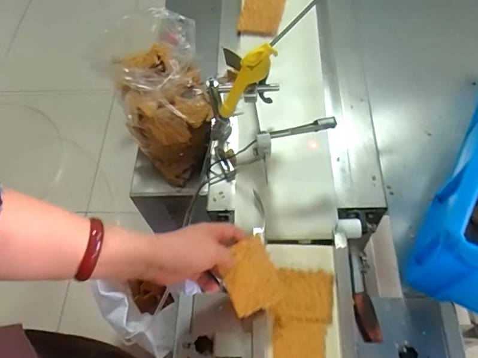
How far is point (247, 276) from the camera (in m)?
0.53
